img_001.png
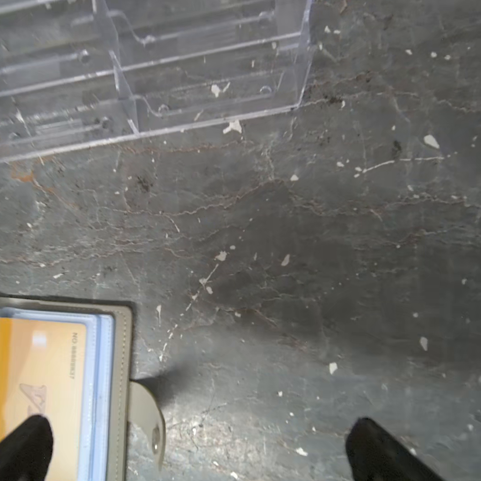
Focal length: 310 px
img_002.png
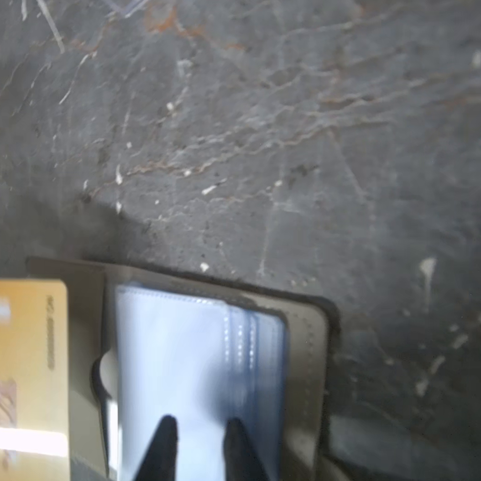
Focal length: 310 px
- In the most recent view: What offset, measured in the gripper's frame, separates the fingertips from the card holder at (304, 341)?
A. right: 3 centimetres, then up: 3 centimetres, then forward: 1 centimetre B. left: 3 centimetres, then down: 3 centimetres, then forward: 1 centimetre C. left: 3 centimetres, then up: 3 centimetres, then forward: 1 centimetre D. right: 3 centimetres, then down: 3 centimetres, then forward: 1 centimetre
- A. right: 3 centimetres, then up: 3 centimetres, then forward: 1 centimetre
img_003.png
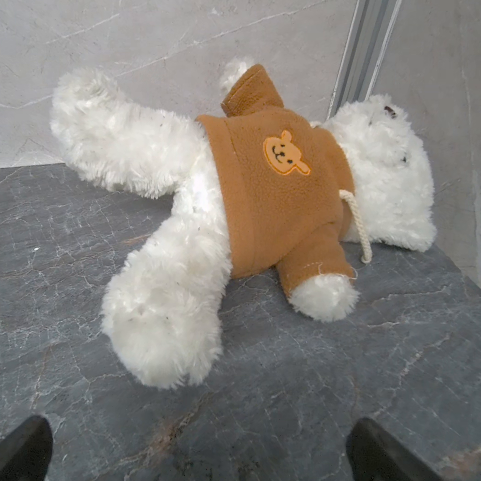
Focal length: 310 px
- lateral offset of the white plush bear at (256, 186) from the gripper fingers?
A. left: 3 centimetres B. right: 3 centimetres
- B. right: 3 centimetres
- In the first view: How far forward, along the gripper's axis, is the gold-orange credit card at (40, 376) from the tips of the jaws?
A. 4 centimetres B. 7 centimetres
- B. 7 centimetres
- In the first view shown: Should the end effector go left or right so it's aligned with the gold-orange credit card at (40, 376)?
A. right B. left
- B. left
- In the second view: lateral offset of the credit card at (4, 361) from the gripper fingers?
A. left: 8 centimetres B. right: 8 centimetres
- A. left: 8 centimetres
